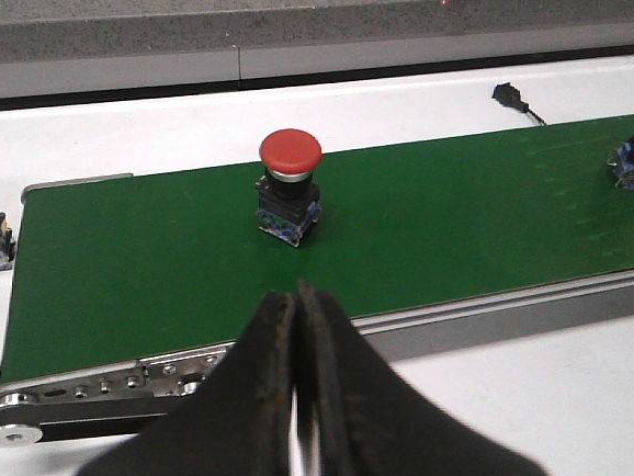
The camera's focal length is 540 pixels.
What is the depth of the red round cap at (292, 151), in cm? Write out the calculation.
Physical size: about 3.6 cm
Edge pixels: (260, 151), (320, 151)
Size in pixels = 320 - 260 = 60 px
Distance from the camera = focal length * physical size / size in pixels = 540 * 3.6 / 60 = 32.4 cm
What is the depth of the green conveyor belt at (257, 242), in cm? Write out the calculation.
Physical size: about 43.6 cm
Edge pixels: (13, 288), (611, 177)
Size in pixels = sqrt((611 - 13)^2 + (288 - 177)^2) = 608 px
Distance from the camera = focal length * physical size / size in pixels = 540 * 43.6 / 608 = 38.7 cm
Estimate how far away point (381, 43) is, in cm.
58.8
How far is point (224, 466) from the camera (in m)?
0.058
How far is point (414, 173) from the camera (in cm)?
42.0
